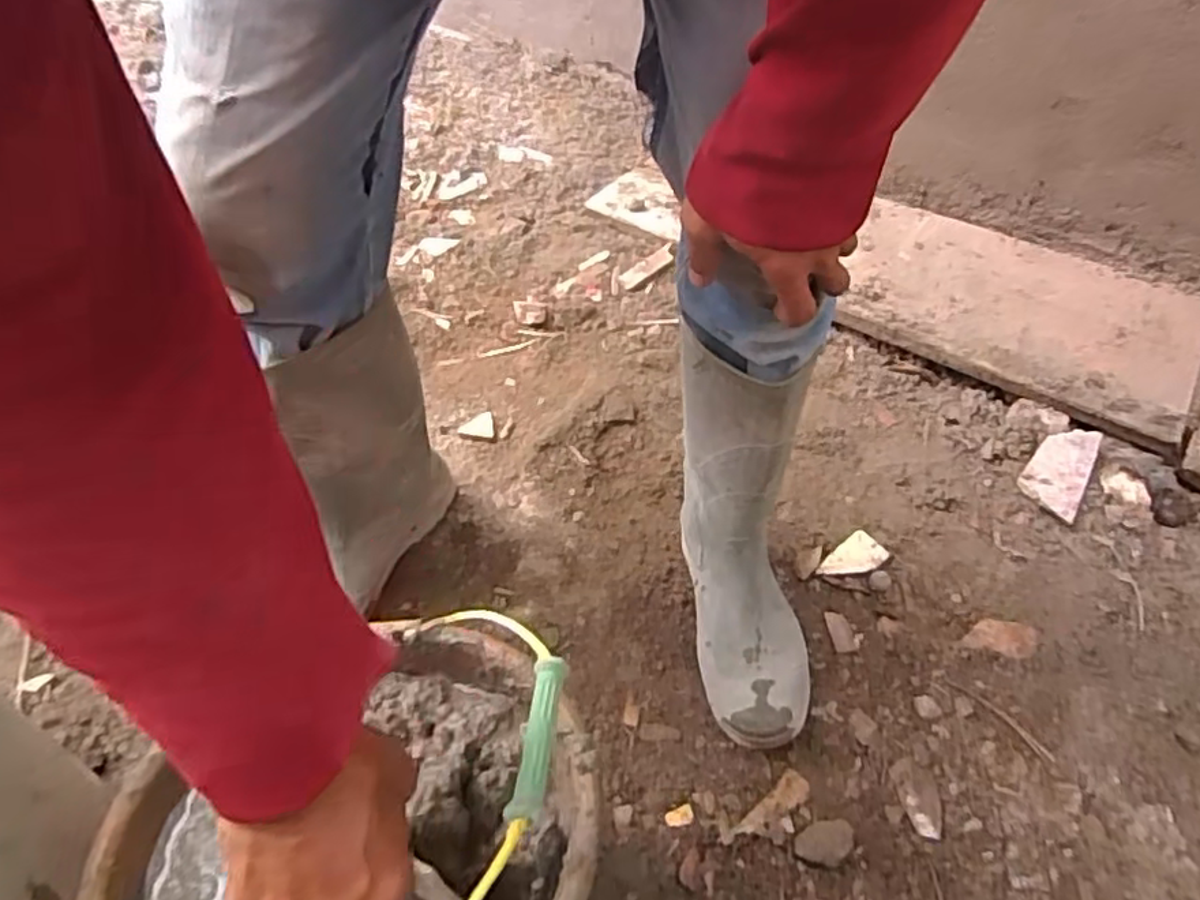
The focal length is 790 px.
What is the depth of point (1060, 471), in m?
0.96
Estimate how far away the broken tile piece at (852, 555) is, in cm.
88.5
